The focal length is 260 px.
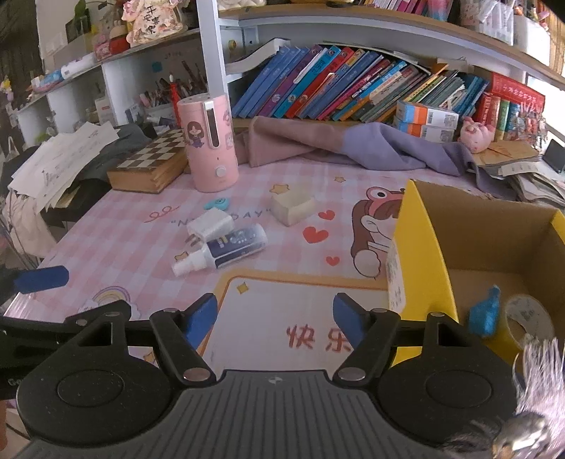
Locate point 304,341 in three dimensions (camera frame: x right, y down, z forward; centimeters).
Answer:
(3.0, 10.3, 24.2)

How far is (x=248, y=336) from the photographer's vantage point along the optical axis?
250 millimetres

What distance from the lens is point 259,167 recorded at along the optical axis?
0.516 meters

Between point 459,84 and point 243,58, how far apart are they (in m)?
0.526

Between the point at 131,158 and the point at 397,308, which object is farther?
the point at 131,158

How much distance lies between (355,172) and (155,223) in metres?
0.373

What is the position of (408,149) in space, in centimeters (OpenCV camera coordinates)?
(28.3, -18.1, 48.4)

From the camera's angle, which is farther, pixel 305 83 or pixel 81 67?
pixel 81 67

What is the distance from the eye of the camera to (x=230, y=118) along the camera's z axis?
411 mm

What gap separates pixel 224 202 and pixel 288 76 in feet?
1.251

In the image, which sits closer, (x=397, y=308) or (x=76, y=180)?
(x=397, y=308)

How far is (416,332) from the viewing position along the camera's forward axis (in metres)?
0.081

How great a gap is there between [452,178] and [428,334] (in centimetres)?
53.8

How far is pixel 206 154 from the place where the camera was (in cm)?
40.6

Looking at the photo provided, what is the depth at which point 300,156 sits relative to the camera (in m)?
0.538

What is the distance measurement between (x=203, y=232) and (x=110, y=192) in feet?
1.092

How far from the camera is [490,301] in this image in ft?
0.662

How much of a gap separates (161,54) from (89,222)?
72.1 centimetres

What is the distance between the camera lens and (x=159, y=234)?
0.379 meters

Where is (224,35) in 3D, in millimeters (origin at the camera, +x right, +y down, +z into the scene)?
(-124, -505, 518)

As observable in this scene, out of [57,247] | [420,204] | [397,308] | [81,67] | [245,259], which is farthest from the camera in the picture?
[81,67]

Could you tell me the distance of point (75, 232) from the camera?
15.94 inches

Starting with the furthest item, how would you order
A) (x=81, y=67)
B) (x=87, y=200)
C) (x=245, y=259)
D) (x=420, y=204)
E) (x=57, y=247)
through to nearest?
(x=81, y=67)
(x=87, y=200)
(x=57, y=247)
(x=245, y=259)
(x=420, y=204)
